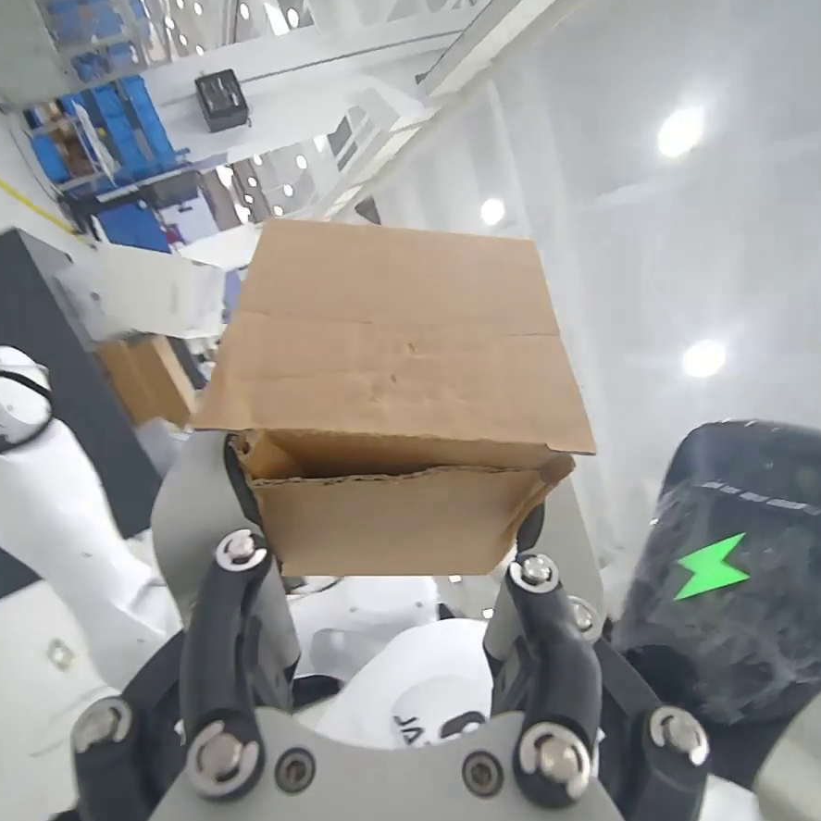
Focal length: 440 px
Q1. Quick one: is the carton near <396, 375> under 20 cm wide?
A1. Yes.

